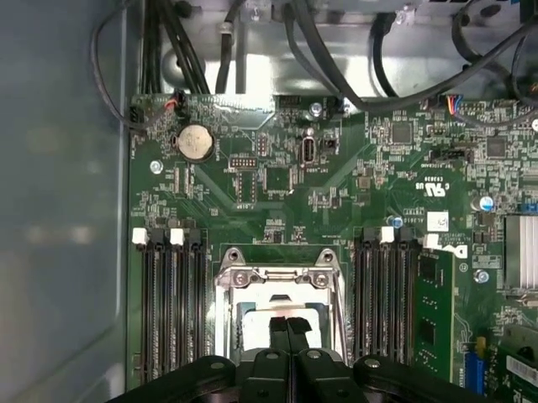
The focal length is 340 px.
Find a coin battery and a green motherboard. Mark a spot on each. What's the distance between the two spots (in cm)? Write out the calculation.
Coin battery: at (196, 143), depth ≈ 19.3 cm
Green motherboard: at (277, 210), depth ≈ 19.9 cm
Difference across the image ≈ 6.1 cm
Depth difference = 19.9 - 19.3 = 0.6 cm
Total distance = √(difference across the image² + depth difference²) = √(6.1² + 0.6²) = 6.1 cm
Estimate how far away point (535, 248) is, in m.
0.188
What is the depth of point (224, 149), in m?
0.199
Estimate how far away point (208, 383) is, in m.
0.099
